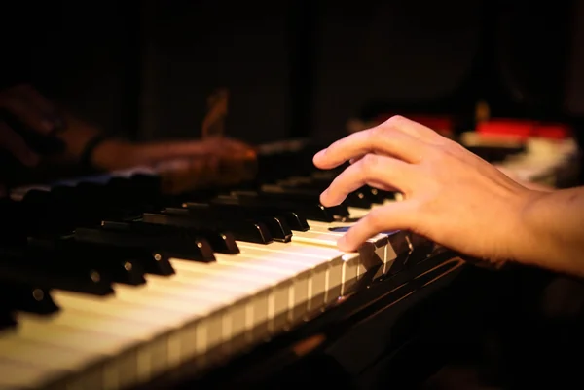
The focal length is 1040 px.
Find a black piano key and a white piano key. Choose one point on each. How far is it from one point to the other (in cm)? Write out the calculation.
Black piano key: pixel (148, 240), depth ≈ 50.2 cm
White piano key: pixel (244, 275), depth ≈ 46.3 cm
Difference in the image plane ≈ 5.0 cm
Depth difference = 50.2 − 46.3 = 3.9 cm
Total distance = √(difference in the image plane² + depth difference²) = √(5.0² + 3.9²) = 6.3 cm
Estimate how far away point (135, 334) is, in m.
0.393
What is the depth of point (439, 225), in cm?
53.2
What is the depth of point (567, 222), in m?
0.523
